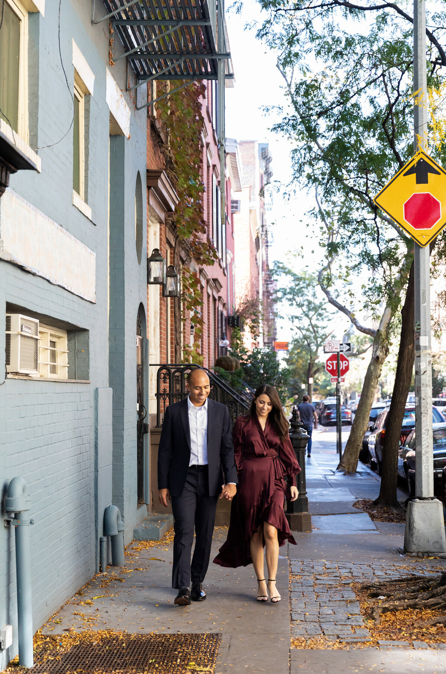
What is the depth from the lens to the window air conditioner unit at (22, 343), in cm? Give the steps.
Edge pixels: (22, 314), (22, 373)
Physical span across the view ≈ 38.1 cm
Apparent span = 373 - 314 = 59 px
Focal length ≈ 740 px
Distance from the camera = focal length · physical span / apparent span = 740 · 38.1 / 59 = 477.9 cm
